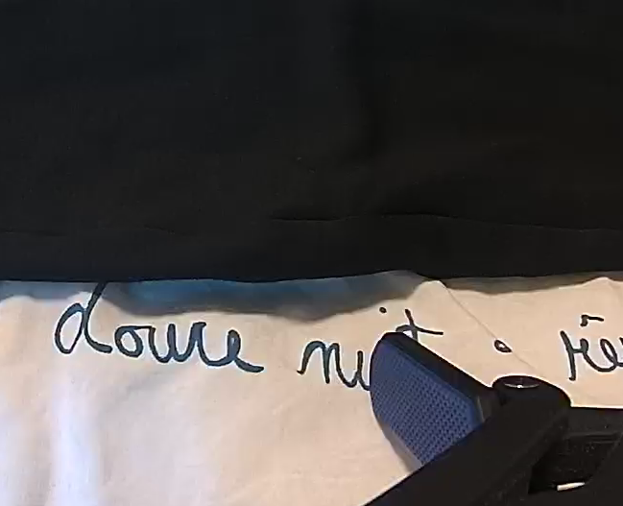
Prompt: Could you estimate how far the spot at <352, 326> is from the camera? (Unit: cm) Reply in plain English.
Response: Depth: 16.6 cm.

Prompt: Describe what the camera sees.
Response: A piece of black fabric covers the upper part of the view, with its edge lying across a pale cloth. The pale cloth has dark blue cursive lettering on it, partly hidden by a black gripper with a blue textured pad at the lower right.

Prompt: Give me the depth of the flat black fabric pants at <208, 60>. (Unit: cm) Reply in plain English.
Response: Roughly 20.2 cm.

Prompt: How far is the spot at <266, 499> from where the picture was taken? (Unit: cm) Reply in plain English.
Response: Roughly 13.9 cm.

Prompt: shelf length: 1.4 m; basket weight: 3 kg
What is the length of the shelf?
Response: The shelf is 1.4 m long.

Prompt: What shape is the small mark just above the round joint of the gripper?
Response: A small dot

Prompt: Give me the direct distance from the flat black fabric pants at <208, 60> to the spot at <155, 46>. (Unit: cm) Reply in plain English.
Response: Just about 1.7 cm.

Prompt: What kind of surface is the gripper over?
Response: Pale fabric with handwriting-style lettering

